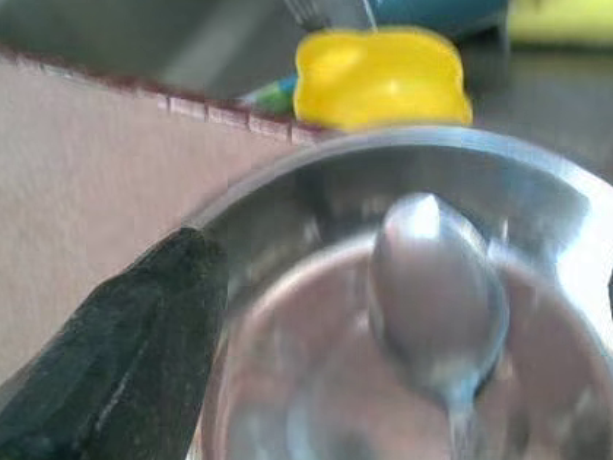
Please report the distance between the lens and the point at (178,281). Roughly 8.3 cm.
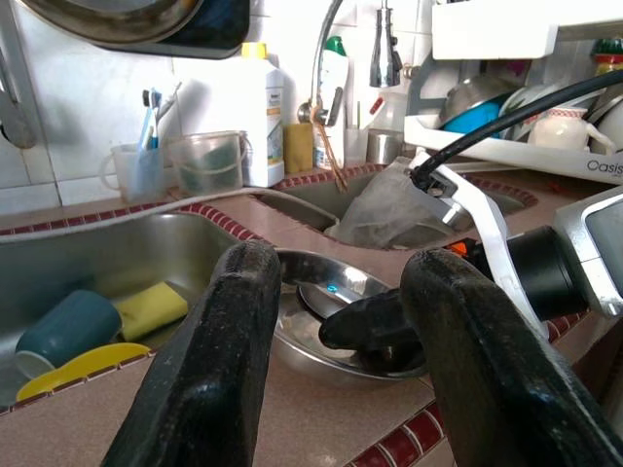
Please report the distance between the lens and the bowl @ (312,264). Roughly 33.1 cm.
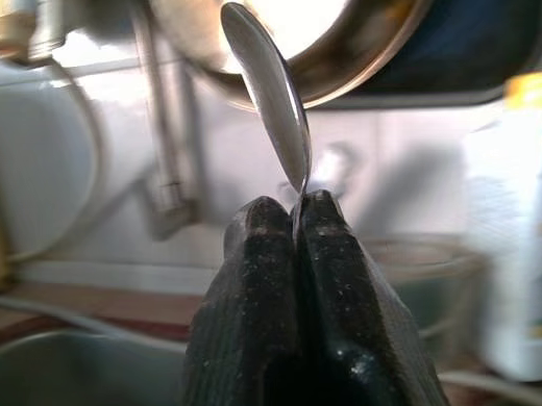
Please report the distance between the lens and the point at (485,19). Roughly 30.6 cm.
